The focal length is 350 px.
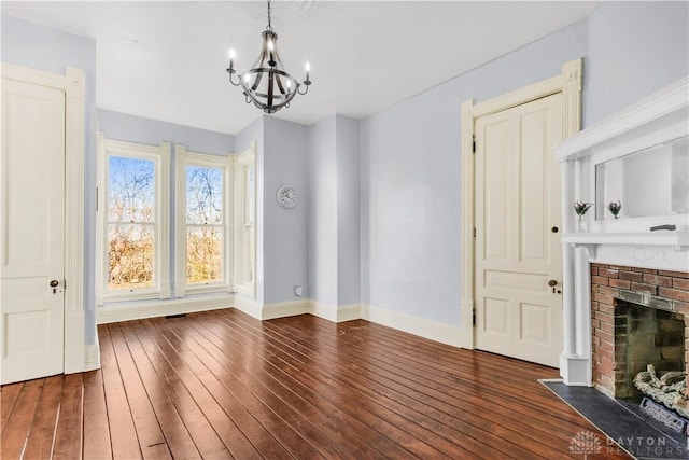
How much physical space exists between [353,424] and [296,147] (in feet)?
14.4

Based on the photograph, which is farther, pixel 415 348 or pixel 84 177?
pixel 415 348

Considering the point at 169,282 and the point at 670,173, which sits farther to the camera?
the point at 169,282

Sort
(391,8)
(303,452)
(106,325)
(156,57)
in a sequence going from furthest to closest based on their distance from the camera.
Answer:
(106,325)
(156,57)
(391,8)
(303,452)

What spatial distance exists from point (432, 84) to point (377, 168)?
4.50 ft

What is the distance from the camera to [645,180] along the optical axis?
2291mm

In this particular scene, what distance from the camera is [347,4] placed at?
110 inches

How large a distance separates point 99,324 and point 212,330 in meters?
1.71

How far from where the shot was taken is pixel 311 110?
511cm

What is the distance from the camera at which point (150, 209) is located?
558 centimetres

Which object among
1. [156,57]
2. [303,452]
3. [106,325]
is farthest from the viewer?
[106,325]

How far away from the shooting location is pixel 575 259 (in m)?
2.90

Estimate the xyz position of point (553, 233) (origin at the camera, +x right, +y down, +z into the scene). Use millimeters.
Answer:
(1927, 30, 3229)

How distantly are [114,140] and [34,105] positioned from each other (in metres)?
2.32

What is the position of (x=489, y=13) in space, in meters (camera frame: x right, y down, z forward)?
(1.19, -1.78, 2.89)

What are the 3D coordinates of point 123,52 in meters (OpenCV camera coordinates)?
(-2.20, -1.76, 3.48)

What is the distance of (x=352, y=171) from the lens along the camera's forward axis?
211 inches

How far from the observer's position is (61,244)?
313cm

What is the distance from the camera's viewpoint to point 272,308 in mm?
5324

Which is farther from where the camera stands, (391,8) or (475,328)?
(475,328)

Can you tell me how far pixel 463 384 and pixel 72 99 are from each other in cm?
425

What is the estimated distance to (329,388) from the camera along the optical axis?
113 inches

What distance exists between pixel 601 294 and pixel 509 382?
1.01 m
